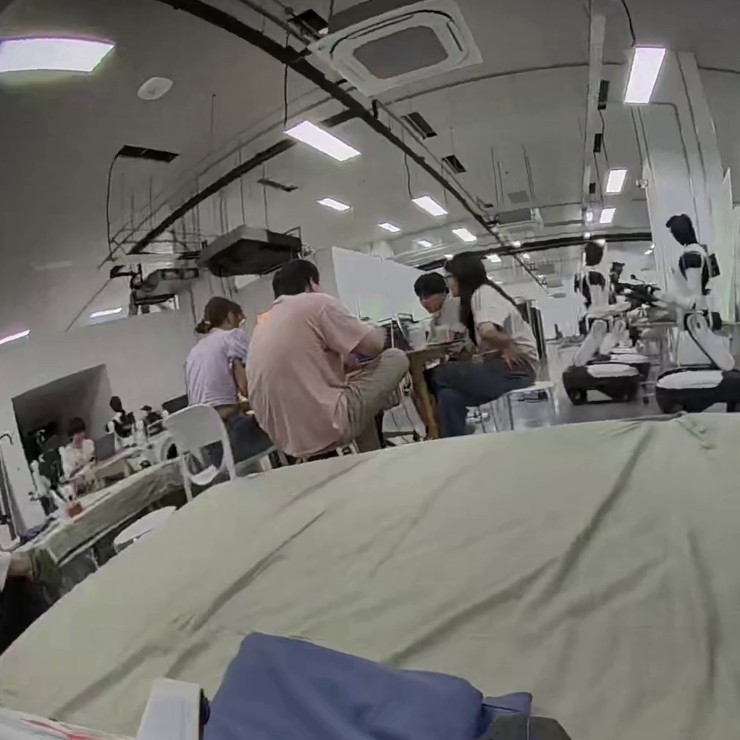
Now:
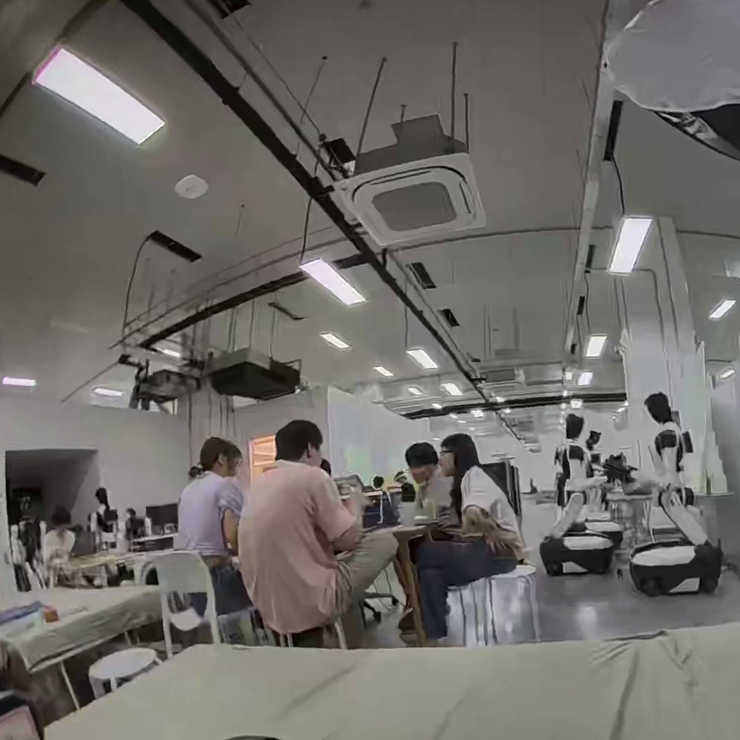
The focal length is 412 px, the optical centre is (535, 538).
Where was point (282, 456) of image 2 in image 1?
[284, 294]
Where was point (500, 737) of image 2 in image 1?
[500, 488]
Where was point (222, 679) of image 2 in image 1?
[235, 496]
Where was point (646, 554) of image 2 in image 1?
[672, 377]
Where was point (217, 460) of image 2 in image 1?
[224, 320]
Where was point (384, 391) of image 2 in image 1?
[393, 247]
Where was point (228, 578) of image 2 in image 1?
[242, 424]
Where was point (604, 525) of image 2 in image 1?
[630, 357]
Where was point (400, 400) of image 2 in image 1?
[410, 253]
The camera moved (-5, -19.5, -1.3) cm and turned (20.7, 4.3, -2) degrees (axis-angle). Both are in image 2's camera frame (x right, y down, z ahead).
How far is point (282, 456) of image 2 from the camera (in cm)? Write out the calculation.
In image 1: (284, 294)
Lens distortion: too large to triangulate
Depth: about 151.3 cm
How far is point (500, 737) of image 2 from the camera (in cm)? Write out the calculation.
In image 1: (500, 488)
Lens distortion: too large to triangulate
Depth: about 68.1 cm
